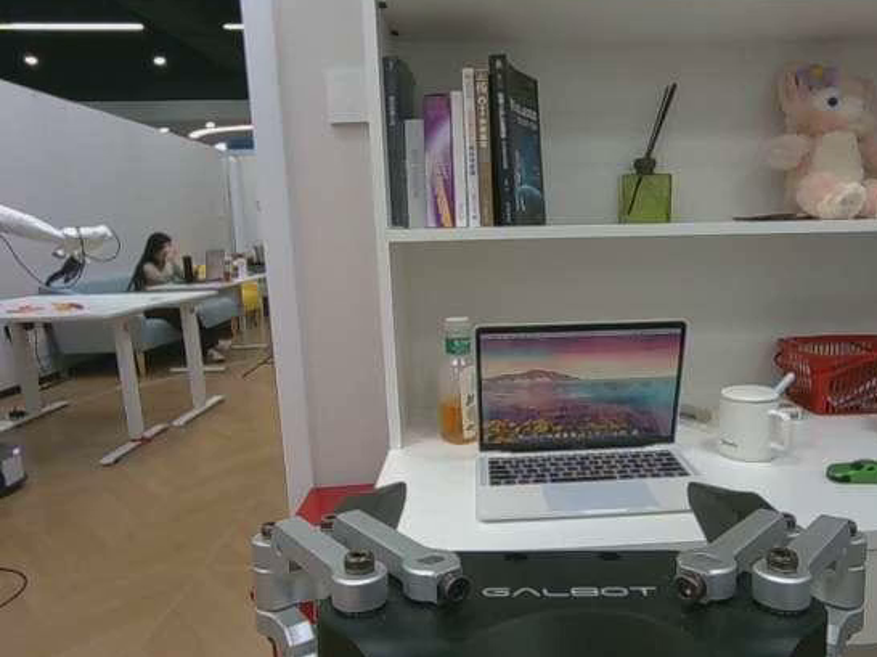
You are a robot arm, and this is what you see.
Edge to edge, the white mug spans 9.9 centimetres.
In this photo, of the small green toy car and the pen holder @ (651, 209), the more distant one is the pen holder.
